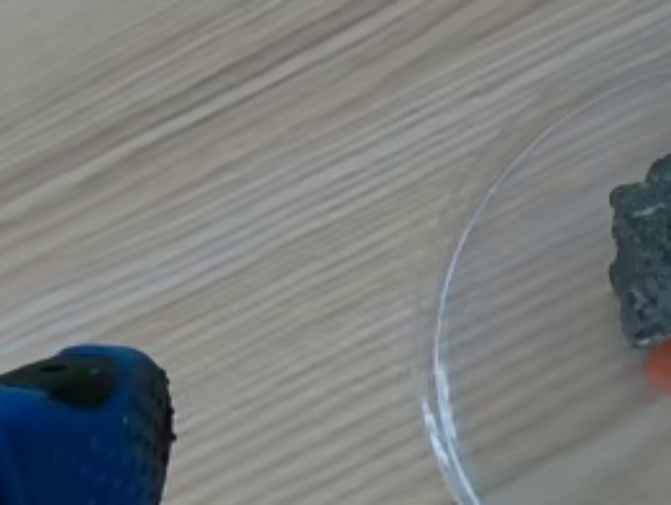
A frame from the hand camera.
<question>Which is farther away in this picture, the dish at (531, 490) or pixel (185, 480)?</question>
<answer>Pixel (185, 480) sits farther back.</answer>
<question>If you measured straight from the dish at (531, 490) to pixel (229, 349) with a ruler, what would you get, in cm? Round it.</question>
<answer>Somewhere around 6 cm.</answer>
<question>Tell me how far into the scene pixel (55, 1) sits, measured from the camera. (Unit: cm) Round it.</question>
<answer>It's about 23 cm away.</answer>
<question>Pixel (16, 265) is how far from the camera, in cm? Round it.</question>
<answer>That's 20 cm.</answer>
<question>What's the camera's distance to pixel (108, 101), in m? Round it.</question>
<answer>Roughly 0.21 m from the viewpoint.</answer>
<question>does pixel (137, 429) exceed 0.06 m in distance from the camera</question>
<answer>yes</answer>
